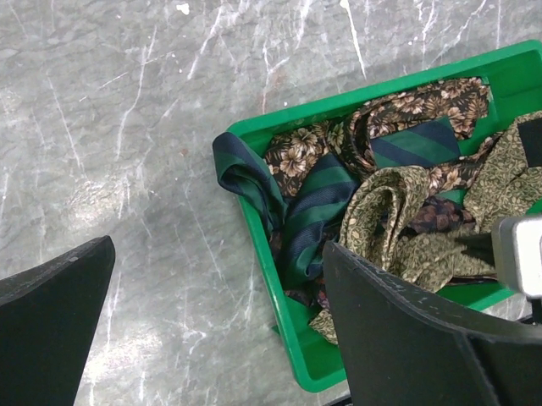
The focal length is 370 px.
1. With respect to the gripper, is the dark green compartment tray at (513, 68) located on the left or on the right?
a: left b: right
b: right
2. depth from camera for the dark green compartment tray at (513, 68)
a: 0.76 m b: 0.40 m
b: 0.40 m
